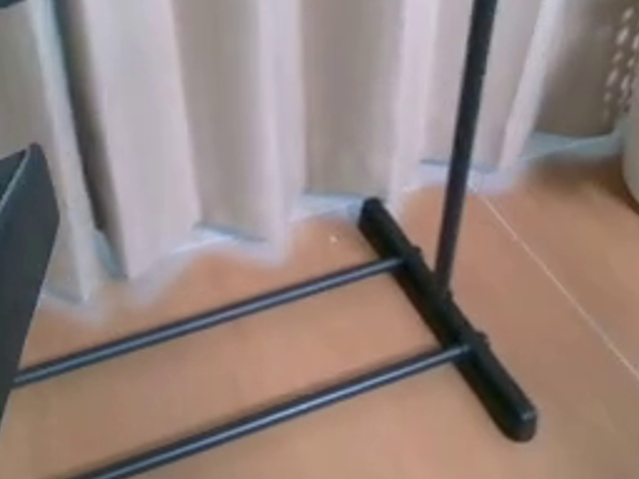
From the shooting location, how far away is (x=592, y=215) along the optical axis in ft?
4.02

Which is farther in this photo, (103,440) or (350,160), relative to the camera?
(350,160)

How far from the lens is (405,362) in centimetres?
100.0

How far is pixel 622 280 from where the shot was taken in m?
1.13

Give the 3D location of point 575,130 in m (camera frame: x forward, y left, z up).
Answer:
(1.296, -0.402, 0.173)

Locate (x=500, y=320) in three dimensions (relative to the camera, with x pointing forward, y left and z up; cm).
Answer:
(107.1, -23.3, -10.4)

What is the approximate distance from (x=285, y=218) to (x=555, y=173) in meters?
0.46

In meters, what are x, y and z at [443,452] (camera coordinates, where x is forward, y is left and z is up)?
(0.927, -0.137, -0.238)

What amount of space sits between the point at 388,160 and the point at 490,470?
43.5cm

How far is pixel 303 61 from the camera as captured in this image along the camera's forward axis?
3.451 feet

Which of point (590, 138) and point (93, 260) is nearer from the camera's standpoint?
point (93, 260)

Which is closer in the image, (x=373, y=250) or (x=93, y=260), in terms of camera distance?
(x=93, y=260)

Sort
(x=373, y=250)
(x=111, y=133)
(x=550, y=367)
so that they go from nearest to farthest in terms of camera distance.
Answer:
1. (x=111, y=133)
2. (x=550, y=367)
3. (x=373, y=250)

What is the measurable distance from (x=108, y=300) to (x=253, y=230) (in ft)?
0.70

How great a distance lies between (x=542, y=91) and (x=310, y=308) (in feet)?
1.63

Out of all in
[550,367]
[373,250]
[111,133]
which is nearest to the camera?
[111,133]

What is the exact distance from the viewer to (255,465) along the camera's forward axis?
0.91 metres

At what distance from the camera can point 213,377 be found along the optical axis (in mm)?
992

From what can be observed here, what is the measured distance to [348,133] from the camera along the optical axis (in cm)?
111.7

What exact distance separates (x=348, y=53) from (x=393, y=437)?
0.47 metres

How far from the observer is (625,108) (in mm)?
1261

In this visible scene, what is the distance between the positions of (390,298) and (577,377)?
9.97 inches

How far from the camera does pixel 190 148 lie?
1043mm
